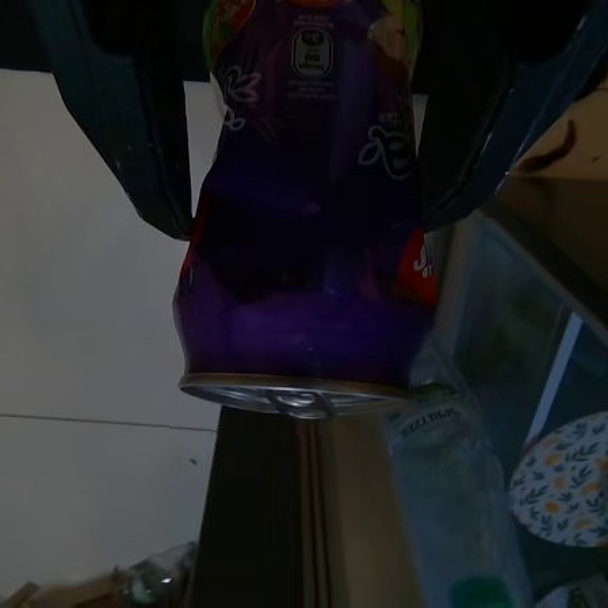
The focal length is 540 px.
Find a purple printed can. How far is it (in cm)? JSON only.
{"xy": [305, 297], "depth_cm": 8.1}
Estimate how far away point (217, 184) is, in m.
0.09
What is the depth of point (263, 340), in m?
0.08
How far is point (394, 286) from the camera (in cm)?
8.5
